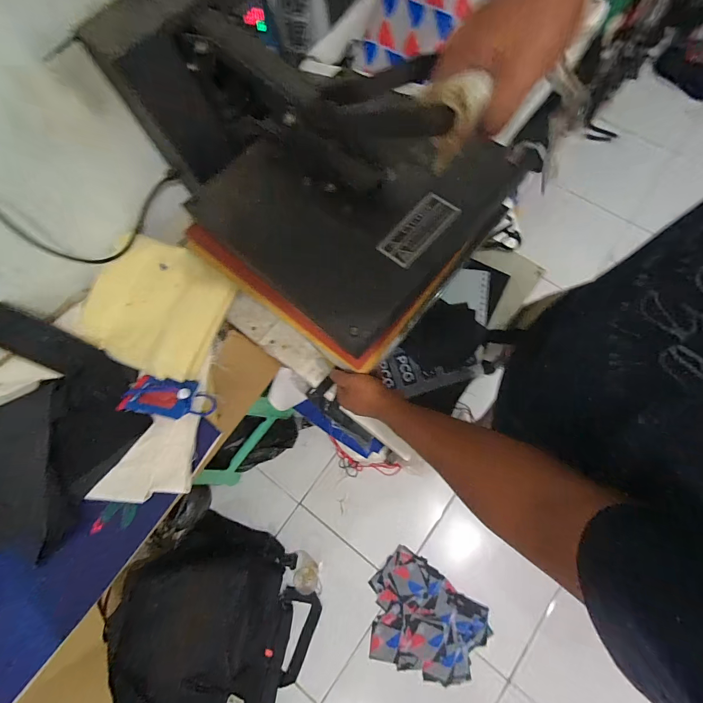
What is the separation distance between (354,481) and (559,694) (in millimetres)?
825

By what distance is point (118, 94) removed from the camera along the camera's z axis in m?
0.556

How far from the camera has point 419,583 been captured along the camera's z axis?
1.073 metres

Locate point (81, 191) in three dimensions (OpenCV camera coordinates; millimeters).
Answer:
(-470, -279, 602)

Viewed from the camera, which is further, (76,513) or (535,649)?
(535,649)

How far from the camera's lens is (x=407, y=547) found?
1124 mm

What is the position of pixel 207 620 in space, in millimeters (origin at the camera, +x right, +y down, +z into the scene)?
(-437, 814, 1045)

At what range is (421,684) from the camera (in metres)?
1.008

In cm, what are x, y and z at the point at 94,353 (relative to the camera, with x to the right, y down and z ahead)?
(-50.8, 0.5, 68.3)

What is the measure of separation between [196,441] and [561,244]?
5.040 feet

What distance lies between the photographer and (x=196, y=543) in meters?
1.094

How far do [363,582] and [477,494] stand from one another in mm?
949

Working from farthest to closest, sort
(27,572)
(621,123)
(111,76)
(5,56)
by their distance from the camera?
1. (621,123)
2. (27,572)
3. (111,76)
4. (5,56)

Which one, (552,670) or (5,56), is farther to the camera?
(552,670)

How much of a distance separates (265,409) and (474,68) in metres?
0.976

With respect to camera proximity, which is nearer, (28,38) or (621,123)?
(28,38)

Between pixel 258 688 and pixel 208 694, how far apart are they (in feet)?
0.482

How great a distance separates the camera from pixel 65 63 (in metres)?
0.494

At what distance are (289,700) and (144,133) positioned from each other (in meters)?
1.487

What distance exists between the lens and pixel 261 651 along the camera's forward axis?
1.035 m

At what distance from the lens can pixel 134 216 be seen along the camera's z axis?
68.6 centimetres

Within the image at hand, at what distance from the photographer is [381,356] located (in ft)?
1.705

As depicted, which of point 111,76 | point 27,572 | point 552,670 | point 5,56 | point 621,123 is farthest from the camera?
point 621,123
